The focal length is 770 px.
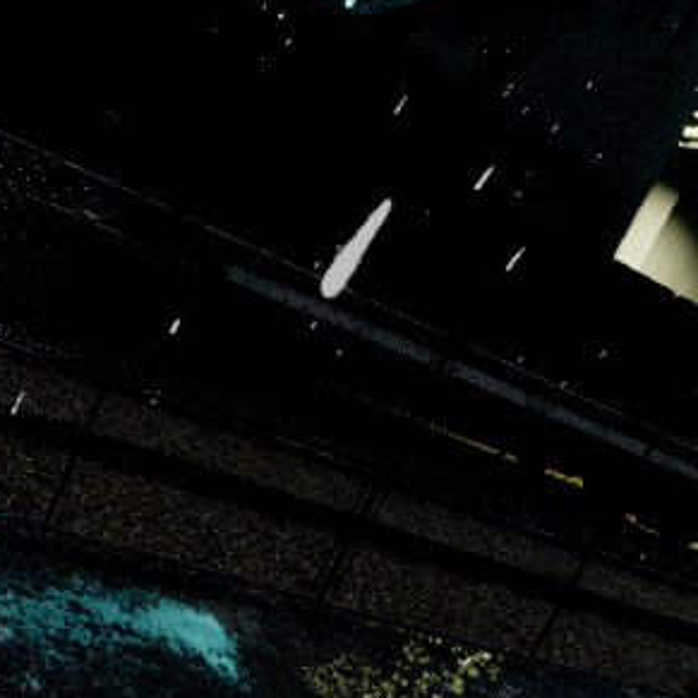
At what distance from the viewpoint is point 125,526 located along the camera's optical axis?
199 inches

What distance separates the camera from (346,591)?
18.2 ft

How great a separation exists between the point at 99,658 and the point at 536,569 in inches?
262

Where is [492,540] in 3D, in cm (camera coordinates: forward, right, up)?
(973, 160, -234)

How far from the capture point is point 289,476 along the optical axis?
807 cm

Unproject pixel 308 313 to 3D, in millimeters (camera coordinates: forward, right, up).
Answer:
(10563, -658, 459)

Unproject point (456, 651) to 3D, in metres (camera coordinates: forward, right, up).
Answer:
(6.23, 0.76, -2.38)

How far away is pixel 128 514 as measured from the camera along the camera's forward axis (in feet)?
17.1

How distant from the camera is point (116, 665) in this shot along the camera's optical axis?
3.71 meters

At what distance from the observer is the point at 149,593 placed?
4.57 meters

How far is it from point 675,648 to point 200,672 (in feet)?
21.3

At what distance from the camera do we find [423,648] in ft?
19.5

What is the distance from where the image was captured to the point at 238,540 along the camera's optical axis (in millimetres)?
5752

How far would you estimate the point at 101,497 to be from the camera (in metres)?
5.20

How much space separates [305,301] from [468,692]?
589cm
